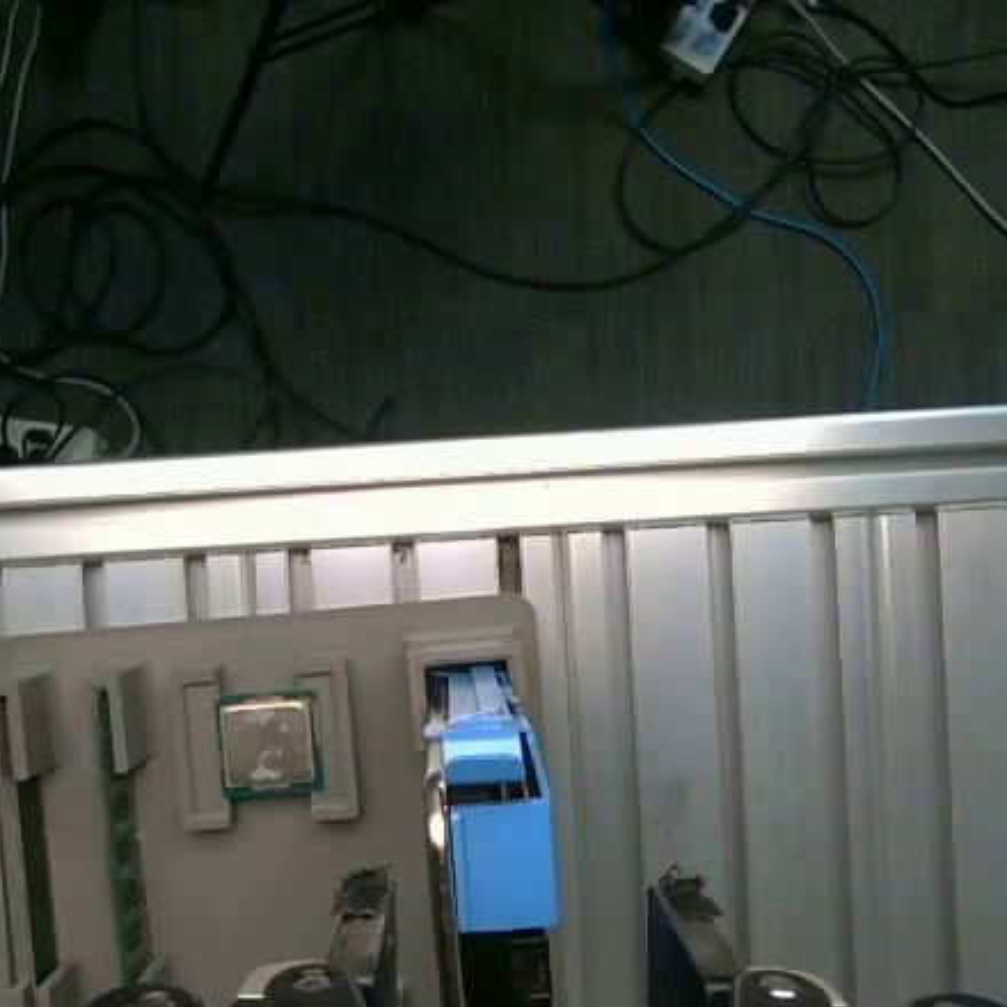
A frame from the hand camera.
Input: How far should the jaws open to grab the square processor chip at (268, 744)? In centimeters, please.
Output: I'd put it at 3.5 cm.
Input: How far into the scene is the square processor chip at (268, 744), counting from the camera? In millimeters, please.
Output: It's 325 mm away.
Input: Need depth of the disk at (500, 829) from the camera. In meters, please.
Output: The depth is 0.185 m.
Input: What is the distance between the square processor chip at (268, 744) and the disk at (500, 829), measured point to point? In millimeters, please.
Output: Around 159 mm.
